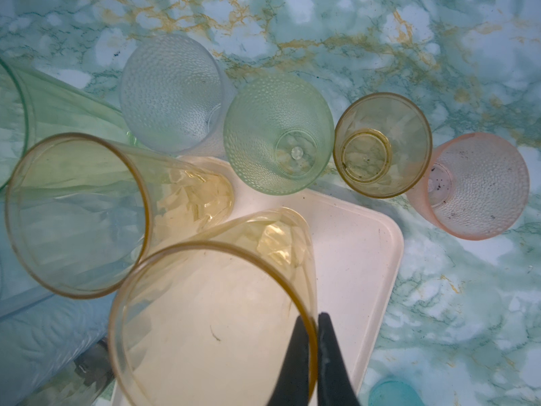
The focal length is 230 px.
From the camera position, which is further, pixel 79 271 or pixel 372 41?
pixel 372 41

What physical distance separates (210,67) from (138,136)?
7.0 cm

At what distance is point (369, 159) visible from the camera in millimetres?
236

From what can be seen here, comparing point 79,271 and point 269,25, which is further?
point 269,25

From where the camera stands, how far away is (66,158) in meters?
0.150

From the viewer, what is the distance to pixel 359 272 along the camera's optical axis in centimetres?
24.6

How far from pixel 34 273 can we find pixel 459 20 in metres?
0.396

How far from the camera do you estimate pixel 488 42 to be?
20.5 cm

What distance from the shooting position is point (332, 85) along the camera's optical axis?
0.241m

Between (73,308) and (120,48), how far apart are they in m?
0.262

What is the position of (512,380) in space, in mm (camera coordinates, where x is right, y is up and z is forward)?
(267, -185, 218)

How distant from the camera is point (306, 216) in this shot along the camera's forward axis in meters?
0.255

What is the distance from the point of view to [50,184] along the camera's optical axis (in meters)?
0.157

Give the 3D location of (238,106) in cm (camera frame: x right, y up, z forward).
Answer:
(-2.1, 6.4, 16.5)

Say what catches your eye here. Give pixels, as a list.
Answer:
- tall amber glass (211, 316)

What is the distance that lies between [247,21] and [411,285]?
1.081ft

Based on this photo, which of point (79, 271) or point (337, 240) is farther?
point (337, 240)

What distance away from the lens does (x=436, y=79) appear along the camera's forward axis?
21.8 centimetres
